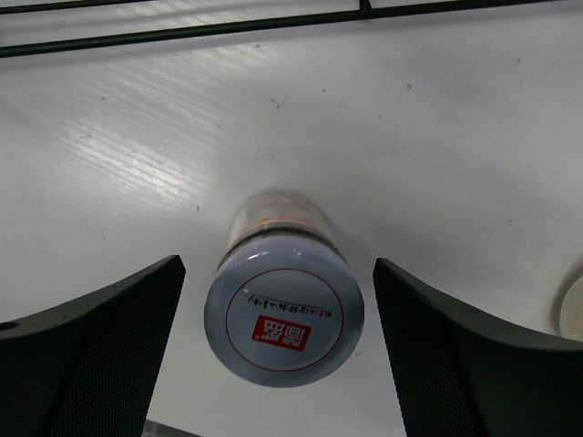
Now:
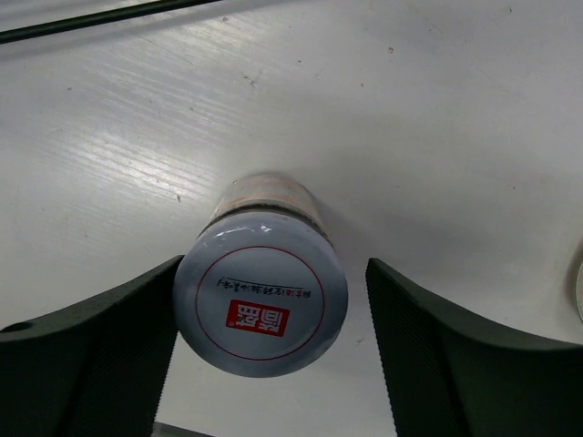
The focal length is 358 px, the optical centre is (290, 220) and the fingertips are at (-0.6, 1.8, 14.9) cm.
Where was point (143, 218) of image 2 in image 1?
[161, 226]
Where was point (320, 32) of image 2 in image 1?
[345, 65]
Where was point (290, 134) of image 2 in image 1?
[308, 156]
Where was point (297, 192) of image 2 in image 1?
[314, 213]
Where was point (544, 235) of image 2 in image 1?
[534, 265]
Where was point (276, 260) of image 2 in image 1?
[303, 282]
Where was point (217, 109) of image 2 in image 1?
[242, 128]
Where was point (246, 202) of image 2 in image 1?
[273, 224]
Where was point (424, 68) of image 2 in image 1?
[438, 106]
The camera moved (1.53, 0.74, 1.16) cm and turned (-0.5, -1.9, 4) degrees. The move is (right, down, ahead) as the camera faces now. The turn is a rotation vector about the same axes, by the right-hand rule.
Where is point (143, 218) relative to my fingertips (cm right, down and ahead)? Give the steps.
Match in image 1: (161, 226)
Lens distortion: small
With the camera's turn undone = (161, 226) rotated by (0.5, 1.9, -4) degrees = (175, 231)
Parallax in x = 175 - 143 = 32 px
Pixels from centre = 175 - 290 = -115 px
Depth = (focal length · move right - pixels from centre · move ahead) / parallax = (358 · 1.53 - (-115) · 1.16) / 32 = (547.74 - (-133.4)) / 32 = 681.14 / 32 = 21.3 cm
Right of the camera = (x - centre x) · depth / focal length = (143 - 290) · 21.3 / 358 = -8.7 cm
Down from the camera = (y - centre y) · depth / focal length = (218 - 220) · 21.3 / 358 = -0.1 cm
From the fingertips = (right, down, depth) - fingertips = (-8.7, -0.1, 21.3) - (-0.6, 1.8, 14.9) = (-8.1, -1.9, 6.4) cm
Between the fingers? no
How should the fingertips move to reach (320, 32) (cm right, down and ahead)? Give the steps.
Match in image 1: (345, 65)
Lens distortion: small
With the camera's turn undone = (345, 65) rotated by (0.5, 1.9, -4) degrees = (346, 57)
Parallax in x = 346 - 320 = 26 px
Pixels from centre = 346 - 290 = 56 px
Depth = (focal length · move right - pixels from centre · move ahead) / parallax = (358 · 1.53 - 56 · 1.16) / 26 = (547.74 - 64.96) / 26 = 482.78 / 26 = 18.6 cm
Right of the camera = (x - centre x) · depth / focal length = (320 - 290) · 18.6 / 358 = 1.6 cm
Down from the camera = (y - centre y) · depth / focal length = (32 - 220) · 18.6 / 358 = -9.8 cm
From the fingertips = (right, down, depth) - fingertips = (1.6, -9.8, 18.6) - (-0.6, 1.8, 14.9) = (2.2, -11.6, 3.7) cm
Between the fingers? no
